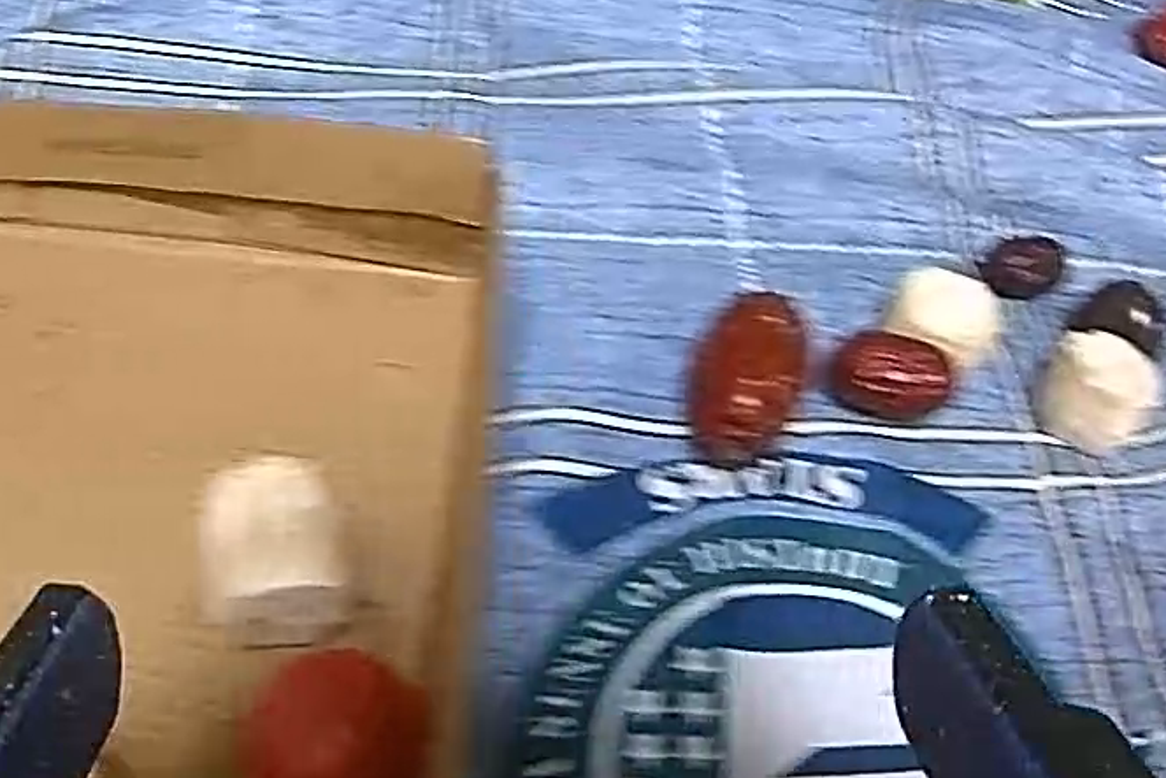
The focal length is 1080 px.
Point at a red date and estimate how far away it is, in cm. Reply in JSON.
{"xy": [752, 353], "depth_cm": 23.9}
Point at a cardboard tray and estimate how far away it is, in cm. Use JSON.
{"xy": [0, 329], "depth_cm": 25.2}
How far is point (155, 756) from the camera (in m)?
0.174
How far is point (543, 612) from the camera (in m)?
0.211
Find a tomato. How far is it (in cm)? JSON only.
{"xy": [332, 741], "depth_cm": 15.8}
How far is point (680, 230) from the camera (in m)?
0.301
